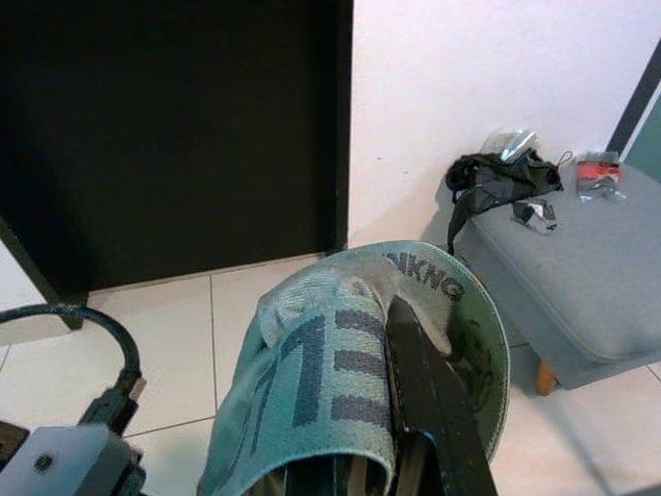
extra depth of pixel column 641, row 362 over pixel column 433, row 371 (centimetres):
70.9
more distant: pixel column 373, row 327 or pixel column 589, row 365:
pixel column 589, row 365
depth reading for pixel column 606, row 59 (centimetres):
94.5
